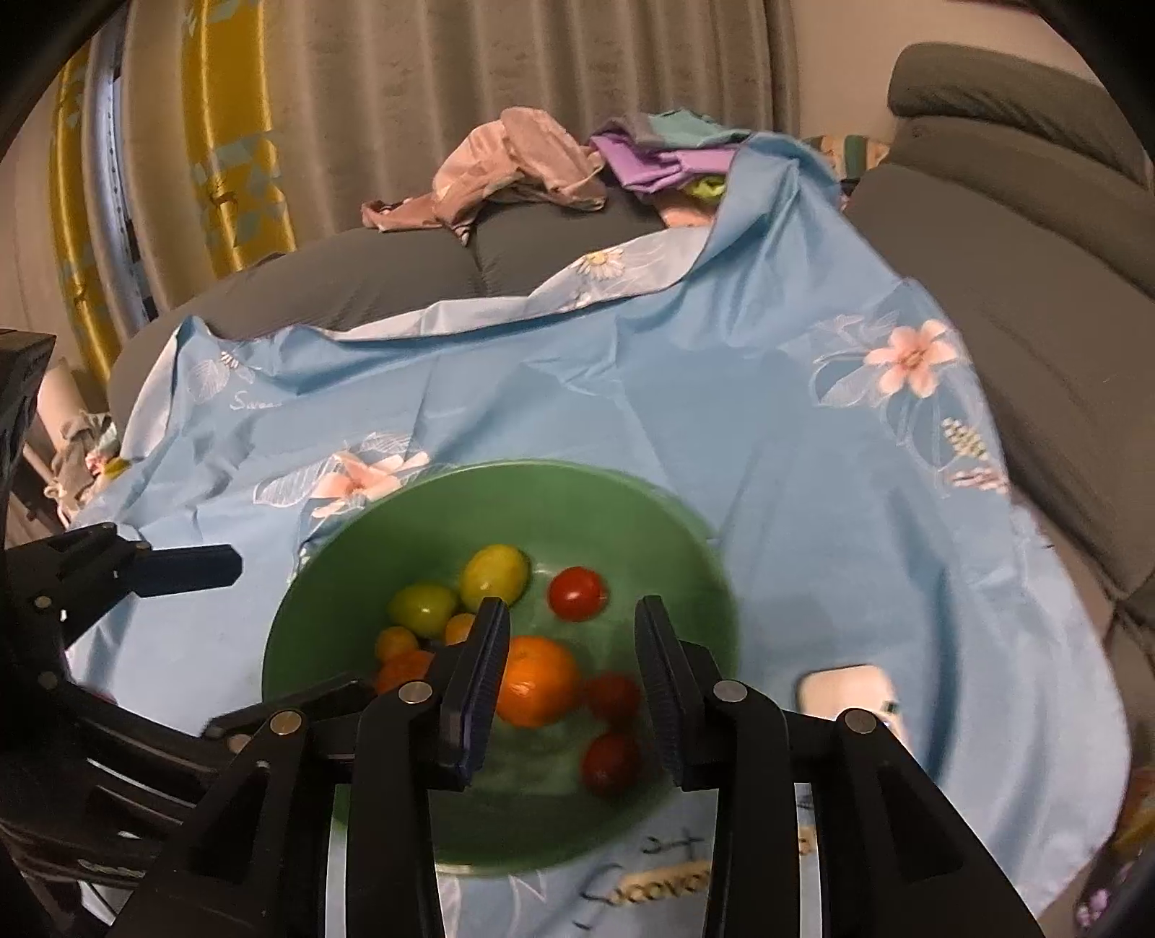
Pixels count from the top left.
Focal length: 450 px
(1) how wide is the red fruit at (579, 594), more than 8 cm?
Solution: No.
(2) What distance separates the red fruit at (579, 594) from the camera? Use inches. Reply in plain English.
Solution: The red fruit at (579, 594) appears at a camera distance of 9 in.
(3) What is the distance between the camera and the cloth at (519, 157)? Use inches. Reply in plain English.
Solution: The cloth at (519, 157) sits 19 in from the camera.
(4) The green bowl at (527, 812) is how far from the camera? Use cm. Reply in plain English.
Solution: The green bowl at (527, 812) has a depth from the camera of 17 cm.
